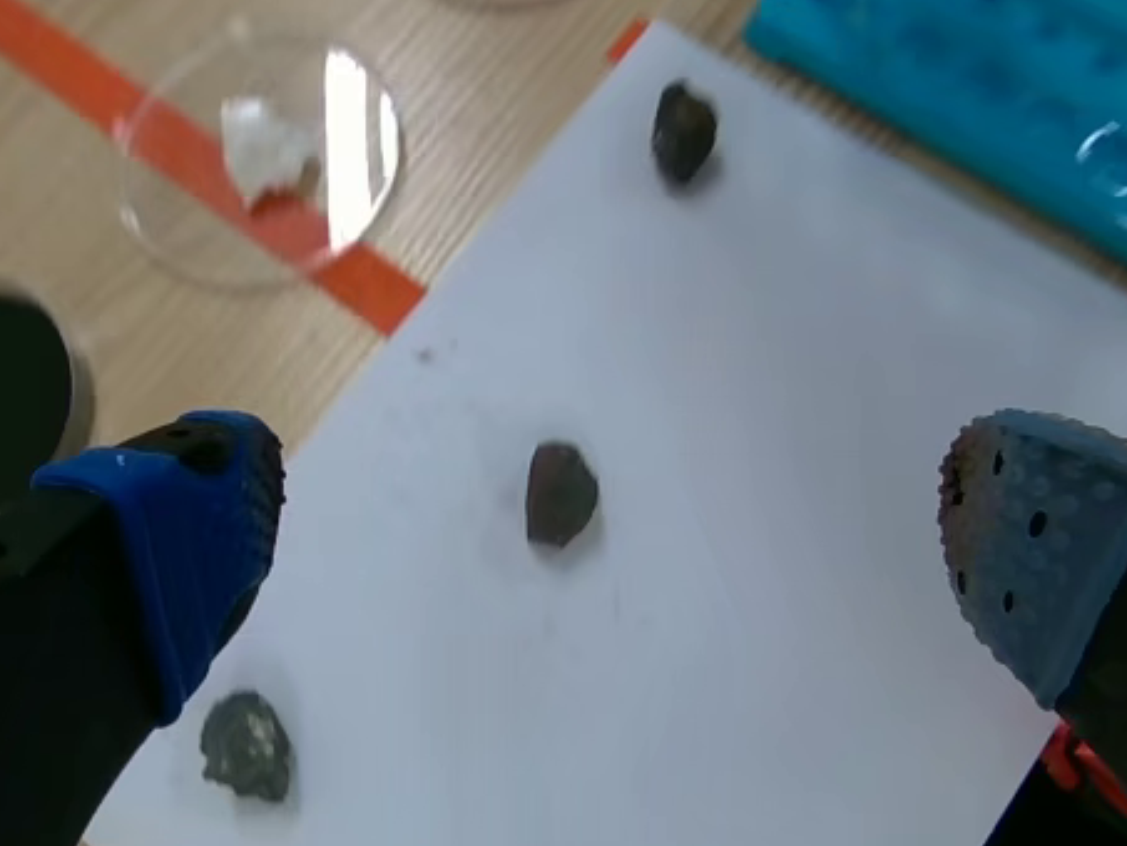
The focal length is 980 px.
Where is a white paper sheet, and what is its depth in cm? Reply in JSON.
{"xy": [680, 772], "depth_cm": 25.4}
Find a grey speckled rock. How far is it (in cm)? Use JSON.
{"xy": [245, 745], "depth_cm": 24.4}
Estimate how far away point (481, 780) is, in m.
0.256
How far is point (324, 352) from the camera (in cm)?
29.1
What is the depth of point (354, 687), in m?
0.264
